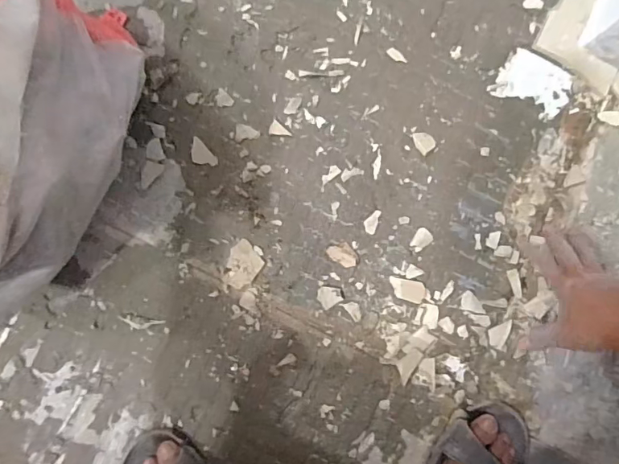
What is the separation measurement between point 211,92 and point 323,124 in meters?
0.157

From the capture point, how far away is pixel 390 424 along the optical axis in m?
0.618

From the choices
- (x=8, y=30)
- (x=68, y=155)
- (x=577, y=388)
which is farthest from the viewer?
(x=577, y=388)

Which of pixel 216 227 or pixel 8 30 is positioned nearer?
pixel 8 30

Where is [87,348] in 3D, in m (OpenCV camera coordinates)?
(-0.287, 0.151, 0.620)

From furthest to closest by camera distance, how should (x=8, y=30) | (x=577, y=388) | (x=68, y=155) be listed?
(x=577, y=388) → (x=68, y=155) → (x=8, y=30)

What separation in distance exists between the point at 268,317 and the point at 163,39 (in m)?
0.396

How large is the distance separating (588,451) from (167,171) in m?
0.672

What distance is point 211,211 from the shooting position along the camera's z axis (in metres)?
0.626

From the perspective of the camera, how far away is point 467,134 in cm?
63.0

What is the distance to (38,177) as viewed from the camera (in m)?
0.434

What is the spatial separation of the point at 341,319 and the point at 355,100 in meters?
0.296

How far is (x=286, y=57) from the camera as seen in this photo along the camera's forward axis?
0.635 m

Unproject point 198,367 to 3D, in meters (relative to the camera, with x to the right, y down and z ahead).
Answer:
(-0.144, 0.176, 0.618)

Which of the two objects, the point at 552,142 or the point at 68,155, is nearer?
the point at 68,155

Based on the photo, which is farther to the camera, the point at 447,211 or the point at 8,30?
the point at 447,211

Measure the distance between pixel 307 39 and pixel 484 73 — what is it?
0.249 metres

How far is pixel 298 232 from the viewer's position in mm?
626

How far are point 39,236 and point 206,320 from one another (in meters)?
0.226

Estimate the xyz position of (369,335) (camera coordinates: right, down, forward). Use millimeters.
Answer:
(79, 137, 621)

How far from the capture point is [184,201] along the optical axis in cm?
62.8

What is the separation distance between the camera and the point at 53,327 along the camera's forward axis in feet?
2.025

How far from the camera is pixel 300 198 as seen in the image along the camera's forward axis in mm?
627
